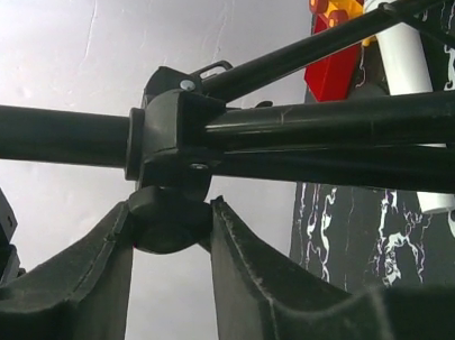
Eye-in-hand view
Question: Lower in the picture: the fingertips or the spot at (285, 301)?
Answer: In the picture, the spot at (285, 301) appears lower than the fingertips.

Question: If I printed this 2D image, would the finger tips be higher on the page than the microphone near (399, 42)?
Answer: No.

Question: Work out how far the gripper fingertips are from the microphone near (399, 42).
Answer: 34.0 cm, roughly.

